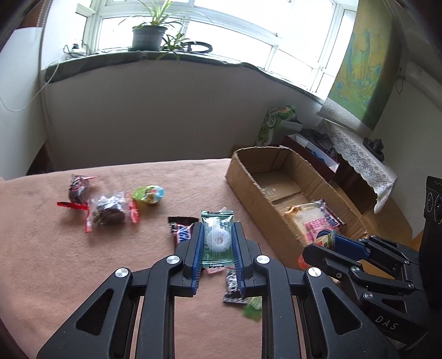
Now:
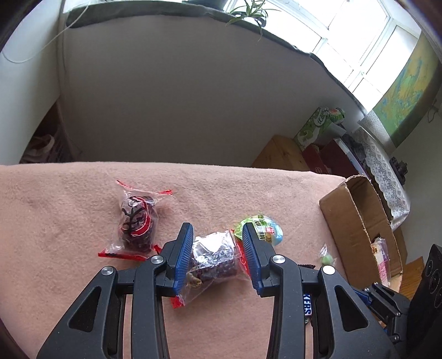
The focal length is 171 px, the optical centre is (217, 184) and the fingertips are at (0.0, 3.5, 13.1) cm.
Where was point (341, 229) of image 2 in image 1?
[242, 192]
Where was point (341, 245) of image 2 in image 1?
[248, 208]
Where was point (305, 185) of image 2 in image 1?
[211, 167]
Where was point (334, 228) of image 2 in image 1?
[239, 195]
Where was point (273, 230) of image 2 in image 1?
[157, 191]
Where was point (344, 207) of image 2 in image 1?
[237, 172]
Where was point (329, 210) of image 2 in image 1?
[231, 180]
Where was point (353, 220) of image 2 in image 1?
[244, 180]
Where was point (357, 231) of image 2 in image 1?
[250, 189]
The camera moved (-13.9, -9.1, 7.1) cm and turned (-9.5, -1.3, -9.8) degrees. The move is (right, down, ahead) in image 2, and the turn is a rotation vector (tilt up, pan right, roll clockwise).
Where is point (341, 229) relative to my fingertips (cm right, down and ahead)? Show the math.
Same point in image 1: (242, 192)
Lens distortion: too large to triangulate
Depth by eye ≈ 19.9 cm
Right of the camera ≈ 18.6 cm
Down from the camera ≈ 6.8 cm
Offset = (right, down, depth) − fingertips = (18.6, 6.8, 19.9) − (0.0, 3.5, 13.1) = (18.6, 3.3, 6.8) cm
Between the fingers? no
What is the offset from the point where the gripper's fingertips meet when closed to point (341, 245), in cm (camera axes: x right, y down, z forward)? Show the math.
Same point in image 1: (248, 208)
Lens distortion: too large to triangulate
Depth by eye ≈ 19.9 cm
Right of the camera ≈ 19.1 cm
Down from the camera ≈ 9.5 cm
Offset = (right, down, depth) − fingertips = (19.1, 9.5, 19.9) − (0.0, 3.5, 13.1) = (19.1, 6.0, 6.8) cm
Between the fingers? no
